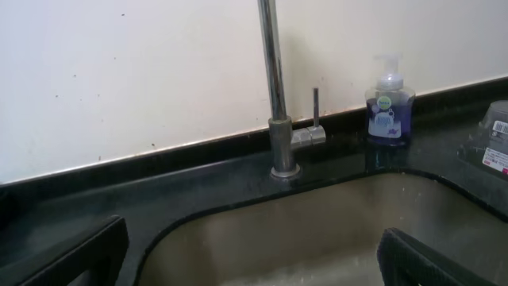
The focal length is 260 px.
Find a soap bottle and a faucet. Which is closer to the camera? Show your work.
Soap bottle: pixel (389, 98), depth ≈ 48.4 cm
Faucet: pixel (288, 140), depth ≈ 42.4 cm
Comparison: 42.4 < 48.4
Closer to the camera: faucet
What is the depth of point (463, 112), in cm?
57.7
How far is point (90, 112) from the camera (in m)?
0.45
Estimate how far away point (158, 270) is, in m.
0.34
